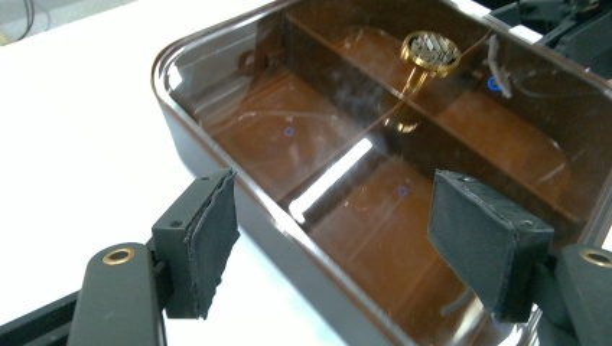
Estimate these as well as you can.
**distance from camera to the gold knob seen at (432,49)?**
0.178 metres

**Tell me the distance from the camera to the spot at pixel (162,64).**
0.193 metres

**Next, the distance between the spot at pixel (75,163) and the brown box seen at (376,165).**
0.215 metres

